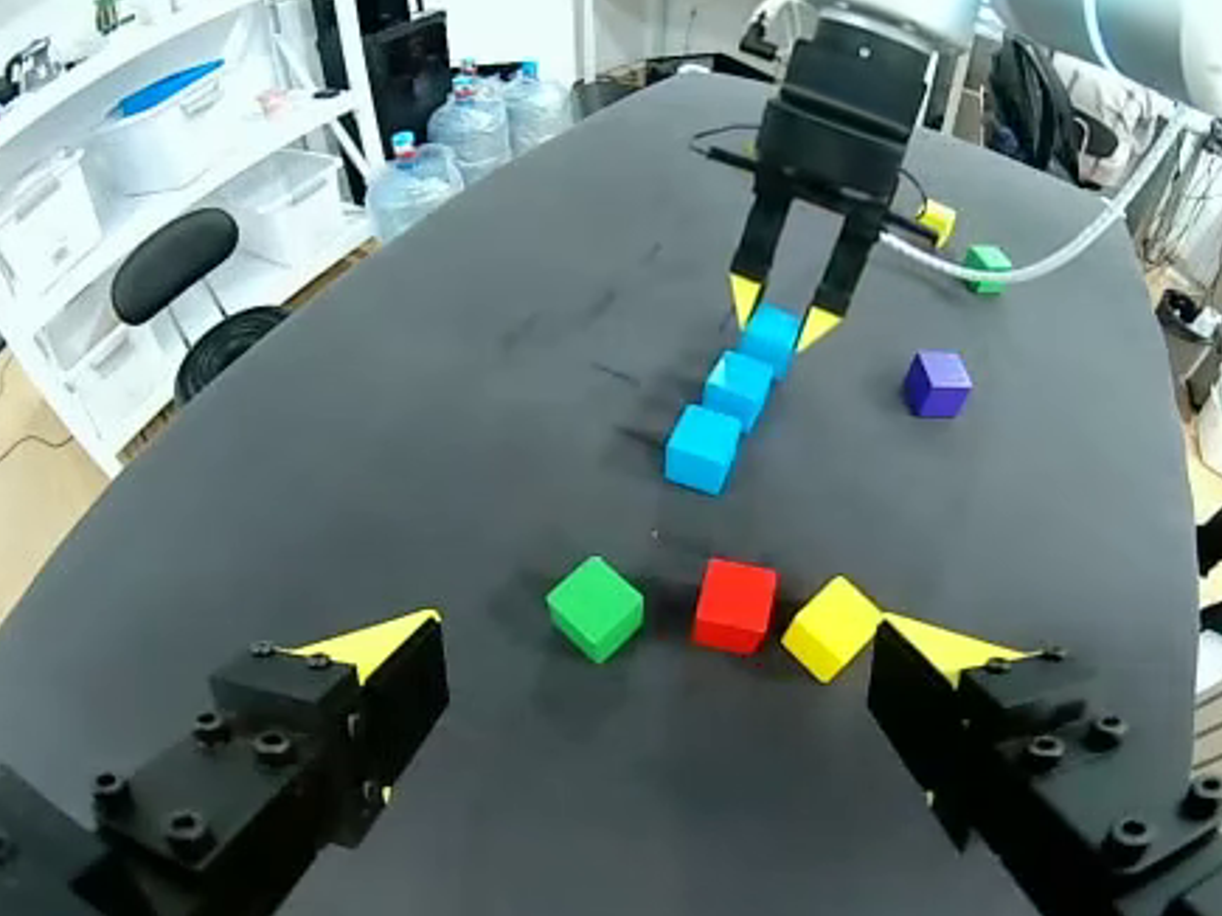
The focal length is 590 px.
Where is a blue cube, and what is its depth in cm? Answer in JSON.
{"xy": [700, 448], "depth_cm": 29.0}
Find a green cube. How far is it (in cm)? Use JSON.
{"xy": [594, 605], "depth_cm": 23.3}
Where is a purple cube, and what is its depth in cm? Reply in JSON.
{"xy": [939, 380], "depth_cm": 32.6}
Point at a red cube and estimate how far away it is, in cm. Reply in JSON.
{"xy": [737, 591], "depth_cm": 23.9}
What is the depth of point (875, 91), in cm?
23.8
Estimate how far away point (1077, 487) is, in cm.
30.9
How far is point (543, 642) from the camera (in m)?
0.249
